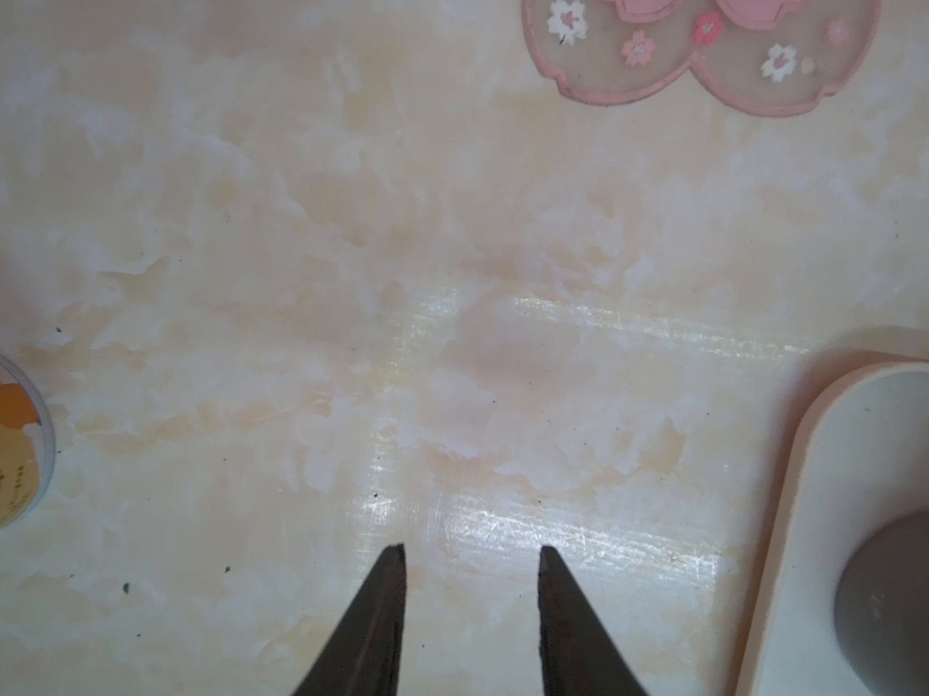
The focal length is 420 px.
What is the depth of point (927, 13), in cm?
14.2
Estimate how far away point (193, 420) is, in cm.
16.5
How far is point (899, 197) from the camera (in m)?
0.15
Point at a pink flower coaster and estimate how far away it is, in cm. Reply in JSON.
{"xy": [769, 31], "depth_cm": 14.3}
